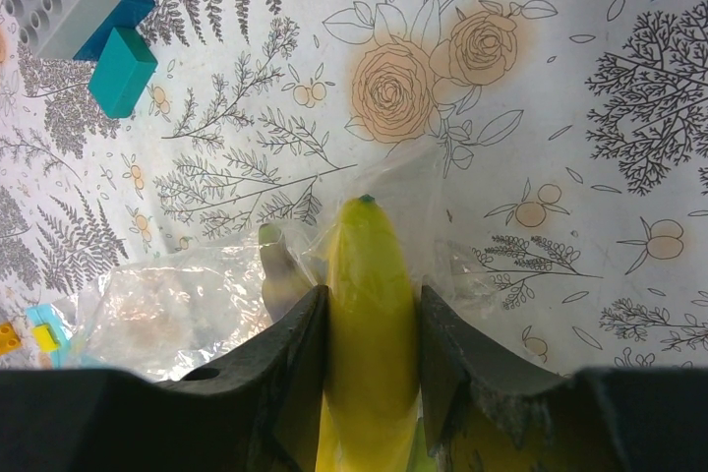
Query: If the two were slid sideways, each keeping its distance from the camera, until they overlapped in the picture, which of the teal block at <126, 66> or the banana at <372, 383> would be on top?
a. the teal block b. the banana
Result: b
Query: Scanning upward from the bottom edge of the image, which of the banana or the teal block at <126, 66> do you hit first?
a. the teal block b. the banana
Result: b
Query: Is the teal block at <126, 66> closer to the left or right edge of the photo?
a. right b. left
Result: b
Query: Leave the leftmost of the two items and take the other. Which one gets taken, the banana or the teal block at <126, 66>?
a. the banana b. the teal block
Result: a
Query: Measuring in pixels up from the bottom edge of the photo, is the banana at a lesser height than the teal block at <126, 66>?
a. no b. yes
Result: b
